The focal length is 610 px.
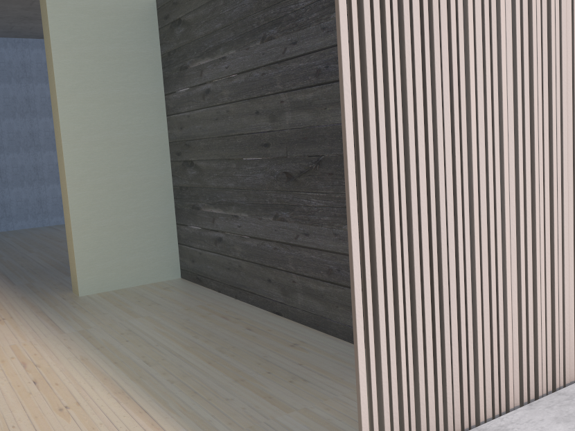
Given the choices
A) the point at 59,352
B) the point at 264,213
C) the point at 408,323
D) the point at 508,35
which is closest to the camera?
the point at 408,323

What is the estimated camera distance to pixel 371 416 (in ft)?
4.68

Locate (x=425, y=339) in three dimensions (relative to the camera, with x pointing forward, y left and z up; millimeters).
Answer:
(1483, -336, -302)

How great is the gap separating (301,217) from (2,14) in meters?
6.01

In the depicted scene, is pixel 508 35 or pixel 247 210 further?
pixel 247 210

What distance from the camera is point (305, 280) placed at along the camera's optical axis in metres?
3.36

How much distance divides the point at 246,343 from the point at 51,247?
4.65 m

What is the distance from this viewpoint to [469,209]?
1557mm

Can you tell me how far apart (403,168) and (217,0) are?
2.81m

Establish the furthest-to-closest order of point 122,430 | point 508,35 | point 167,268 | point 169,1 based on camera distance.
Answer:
point 167,268, point 169,1, point 122,430, point 508,35

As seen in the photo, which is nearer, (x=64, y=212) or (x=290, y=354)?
(x=290, y=354)

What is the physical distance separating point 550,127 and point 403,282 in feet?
2.17

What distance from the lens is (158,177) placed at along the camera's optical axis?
4775 mm

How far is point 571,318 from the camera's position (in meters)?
1.79

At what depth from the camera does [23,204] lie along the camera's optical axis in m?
9.19

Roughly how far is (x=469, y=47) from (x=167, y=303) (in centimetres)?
308

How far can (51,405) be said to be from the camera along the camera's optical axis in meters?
2.56

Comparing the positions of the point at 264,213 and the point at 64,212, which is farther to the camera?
the point at 64,212

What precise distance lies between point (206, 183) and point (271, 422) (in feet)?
7.64

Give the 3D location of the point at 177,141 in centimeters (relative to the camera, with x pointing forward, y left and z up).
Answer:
(465, 83, 56)

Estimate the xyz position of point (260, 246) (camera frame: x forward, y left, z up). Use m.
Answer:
(3.75, 0.17, -0.19)

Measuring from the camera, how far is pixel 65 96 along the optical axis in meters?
4.38

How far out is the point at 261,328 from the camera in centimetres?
341
